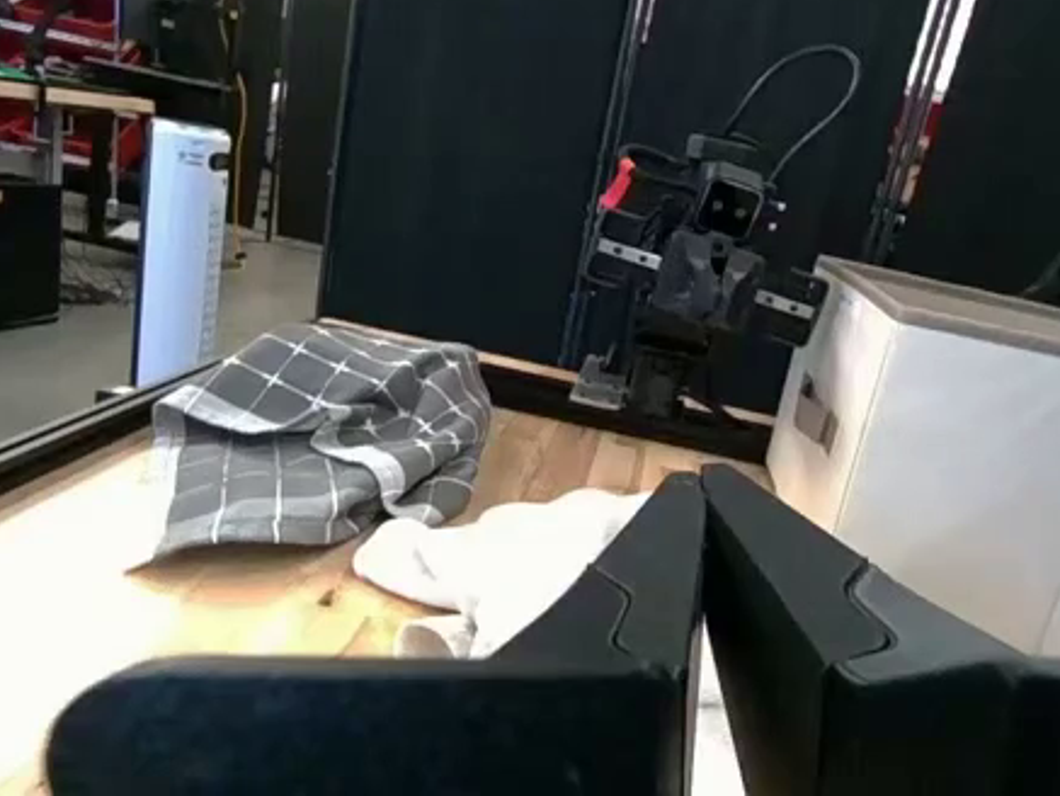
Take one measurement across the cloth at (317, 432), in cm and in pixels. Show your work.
Actual size ≈ 23.3 cm
Edges: (155, 446), (488, 419)
Size in pixels = √((488 - 155)² + (446 - 419)²) = 334 px
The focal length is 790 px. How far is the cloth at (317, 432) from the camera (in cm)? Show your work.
Depth = focal length × actual size / size in pixels = 790 × 23.3 / 334 = 55.1 cm
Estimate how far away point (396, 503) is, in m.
0.508
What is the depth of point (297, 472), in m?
0.483
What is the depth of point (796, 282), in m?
0.608
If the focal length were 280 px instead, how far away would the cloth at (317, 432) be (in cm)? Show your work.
Depth = focal length × actual size / size in pixels = 280 × 23.3 / 334 = 19.5 cm
